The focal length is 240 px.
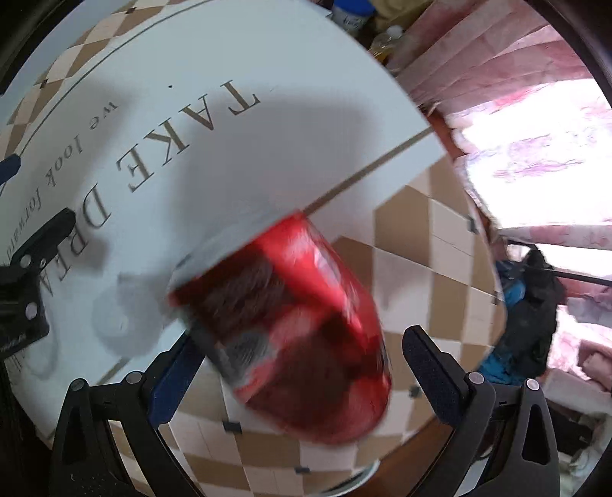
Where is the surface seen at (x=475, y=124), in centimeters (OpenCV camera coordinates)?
(54.3, -42.4, 50.3)

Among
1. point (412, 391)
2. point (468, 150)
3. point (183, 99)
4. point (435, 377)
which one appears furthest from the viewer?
point (468, 150)

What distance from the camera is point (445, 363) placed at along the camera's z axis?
0.069 metres

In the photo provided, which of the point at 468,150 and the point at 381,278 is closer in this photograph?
the point at 381,278

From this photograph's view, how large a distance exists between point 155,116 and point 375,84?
0.149 meters

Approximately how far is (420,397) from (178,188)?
0.751 ft

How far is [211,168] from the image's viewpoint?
117 mm

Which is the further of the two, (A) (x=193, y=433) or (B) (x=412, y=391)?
(B) (x=412, y=391)

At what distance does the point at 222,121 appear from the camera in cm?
11.5

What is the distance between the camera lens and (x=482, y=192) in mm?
598

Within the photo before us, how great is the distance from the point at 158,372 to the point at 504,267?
0.931m

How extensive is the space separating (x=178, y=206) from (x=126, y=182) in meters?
0.042

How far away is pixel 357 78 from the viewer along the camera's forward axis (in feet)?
0.408

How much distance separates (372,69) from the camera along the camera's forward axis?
12.6 cm

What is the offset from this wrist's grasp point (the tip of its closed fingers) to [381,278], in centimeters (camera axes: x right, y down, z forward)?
(4.6, -2.4, 0.8)

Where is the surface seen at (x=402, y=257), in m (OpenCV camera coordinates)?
(0.062, -0.001, 0.139)

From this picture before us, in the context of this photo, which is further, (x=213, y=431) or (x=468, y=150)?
(x=468, y=150)

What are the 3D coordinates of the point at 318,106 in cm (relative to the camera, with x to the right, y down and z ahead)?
(0.9, -9.3, 12.2)

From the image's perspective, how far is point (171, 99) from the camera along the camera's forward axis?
10.6cm

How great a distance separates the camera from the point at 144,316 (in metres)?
0.112

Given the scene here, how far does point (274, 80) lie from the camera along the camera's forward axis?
4.58 inches

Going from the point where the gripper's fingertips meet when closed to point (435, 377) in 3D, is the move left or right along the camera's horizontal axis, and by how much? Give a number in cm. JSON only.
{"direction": "right", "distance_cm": 4.8}

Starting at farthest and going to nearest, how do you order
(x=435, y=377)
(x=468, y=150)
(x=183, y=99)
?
(x=468, y=150), (x=183, y=99), (x=435, y=377)

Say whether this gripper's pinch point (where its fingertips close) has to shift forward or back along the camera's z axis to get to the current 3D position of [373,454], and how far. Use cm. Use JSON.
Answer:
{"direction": "forward", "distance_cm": 2.2}

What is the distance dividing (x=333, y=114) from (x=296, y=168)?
44mm

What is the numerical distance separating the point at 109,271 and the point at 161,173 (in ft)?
0.222

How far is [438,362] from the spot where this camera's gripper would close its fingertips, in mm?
76
